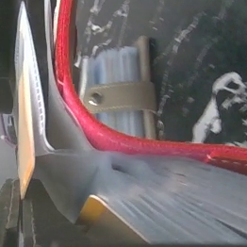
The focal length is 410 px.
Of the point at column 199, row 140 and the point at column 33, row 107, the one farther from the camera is the point at column 199, row 140.
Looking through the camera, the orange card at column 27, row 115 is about fourteen centimetres away.
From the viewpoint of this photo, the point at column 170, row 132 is twenty-nine centimetres away.
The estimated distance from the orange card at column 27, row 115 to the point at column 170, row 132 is sixteen centimetres.
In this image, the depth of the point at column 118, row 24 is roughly thirty-seven centimetres.
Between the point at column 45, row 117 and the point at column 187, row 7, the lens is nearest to the point at column 45, row 117.
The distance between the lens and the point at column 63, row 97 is fourteen centimetres.
